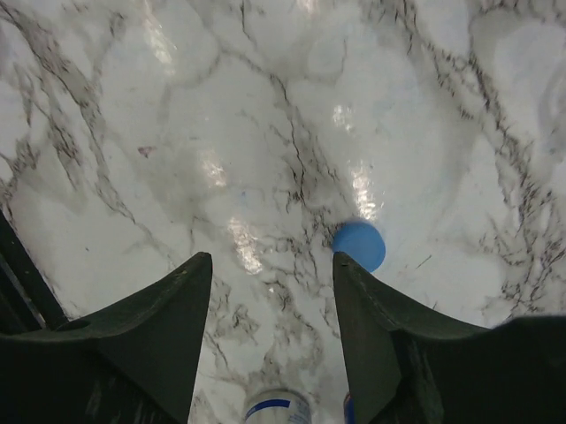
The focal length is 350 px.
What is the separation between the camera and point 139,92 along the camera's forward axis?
0.198 metres

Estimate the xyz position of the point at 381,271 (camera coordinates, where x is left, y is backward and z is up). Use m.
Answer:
(-0.065, -0.234, -0.039)

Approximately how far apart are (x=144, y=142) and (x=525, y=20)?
0.221 meters

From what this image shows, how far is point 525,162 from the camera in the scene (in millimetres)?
207

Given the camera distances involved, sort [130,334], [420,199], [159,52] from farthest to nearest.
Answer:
[420,199], [159,52], [130,334]

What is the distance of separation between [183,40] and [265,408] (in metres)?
0.253

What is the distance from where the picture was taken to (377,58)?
189mm

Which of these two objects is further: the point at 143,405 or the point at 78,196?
the point at 78,196

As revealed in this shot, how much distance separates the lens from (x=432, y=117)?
19.9 centimetres

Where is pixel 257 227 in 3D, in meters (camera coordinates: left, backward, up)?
(0.018, -0.225, -0.009)

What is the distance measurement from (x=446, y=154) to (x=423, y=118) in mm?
26

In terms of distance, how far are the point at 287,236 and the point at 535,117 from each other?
0.162 metres

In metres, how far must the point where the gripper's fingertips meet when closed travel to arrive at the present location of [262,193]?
0.076

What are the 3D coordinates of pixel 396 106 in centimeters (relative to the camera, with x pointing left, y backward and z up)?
(-6.4, -19.8, 6.1)

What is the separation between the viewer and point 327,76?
193 millimetres

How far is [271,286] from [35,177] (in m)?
0.166

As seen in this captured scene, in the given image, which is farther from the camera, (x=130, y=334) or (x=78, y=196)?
(x=78, y=196)

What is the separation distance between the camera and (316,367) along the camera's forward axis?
26.3cm

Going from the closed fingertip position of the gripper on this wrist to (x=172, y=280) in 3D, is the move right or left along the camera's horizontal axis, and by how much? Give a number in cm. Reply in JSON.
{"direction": "left", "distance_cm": 2.9}

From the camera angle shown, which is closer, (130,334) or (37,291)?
(130,334)

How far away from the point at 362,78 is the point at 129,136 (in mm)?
140

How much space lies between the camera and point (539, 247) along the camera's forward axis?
22.6cm

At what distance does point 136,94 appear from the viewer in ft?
0.651

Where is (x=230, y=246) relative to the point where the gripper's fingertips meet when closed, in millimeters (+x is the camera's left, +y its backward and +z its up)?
(30, -81, -2)

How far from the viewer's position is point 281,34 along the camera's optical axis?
18.6 centimetres

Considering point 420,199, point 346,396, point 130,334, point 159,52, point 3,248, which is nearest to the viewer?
point 130,334

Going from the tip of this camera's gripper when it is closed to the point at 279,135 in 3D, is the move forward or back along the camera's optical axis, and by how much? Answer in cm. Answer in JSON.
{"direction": "forward", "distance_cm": 5.6}
